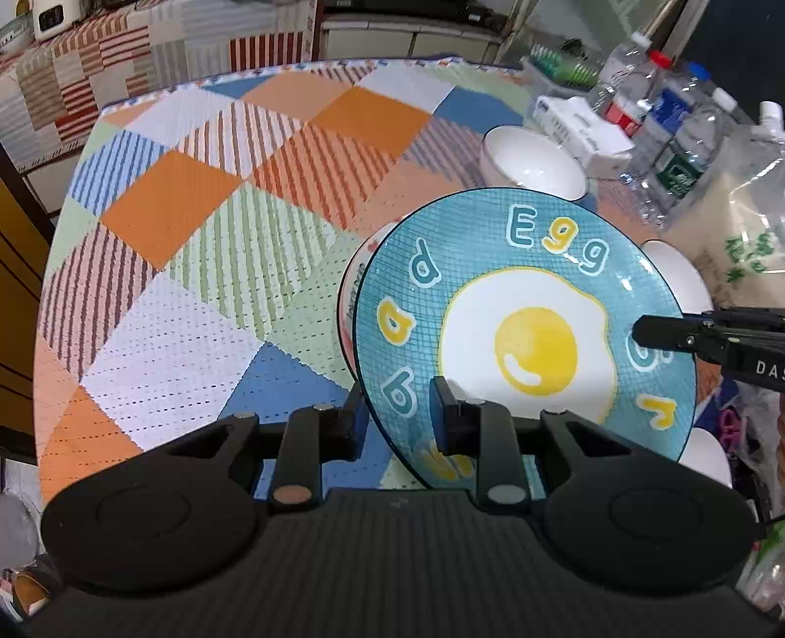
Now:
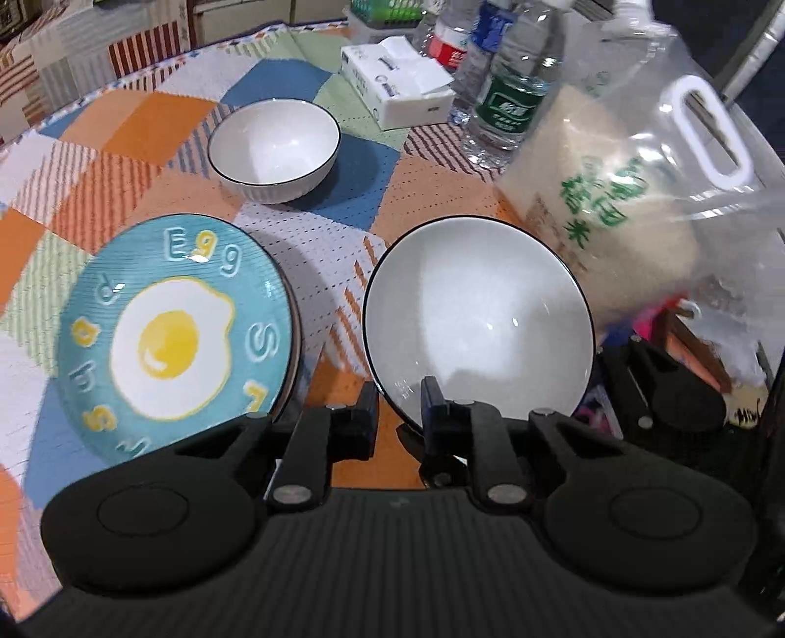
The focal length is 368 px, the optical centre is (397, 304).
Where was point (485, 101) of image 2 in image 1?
[665, 170]
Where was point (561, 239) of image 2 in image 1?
[719, 281]
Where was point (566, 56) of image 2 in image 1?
[724, 146]
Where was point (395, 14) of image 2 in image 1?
[575, 77]
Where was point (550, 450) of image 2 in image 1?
on the gripper
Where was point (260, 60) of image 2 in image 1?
[454, 86]
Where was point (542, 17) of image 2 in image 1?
[713, 114]
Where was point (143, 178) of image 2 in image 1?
[377, 162]
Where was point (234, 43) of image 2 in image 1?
[420, 64]
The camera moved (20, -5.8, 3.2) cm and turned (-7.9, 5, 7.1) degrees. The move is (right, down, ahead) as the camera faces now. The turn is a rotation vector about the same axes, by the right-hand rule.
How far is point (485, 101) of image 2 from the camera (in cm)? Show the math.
Match in image 1: (665, 170)
Lens distortion: too large to triangulate
Depth ≈ 32.3 cm
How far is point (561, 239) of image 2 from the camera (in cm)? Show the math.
Match in image 1: (719, 281)
Lens distortion: too large to triangulate
Depth ≈ 29.5 cm
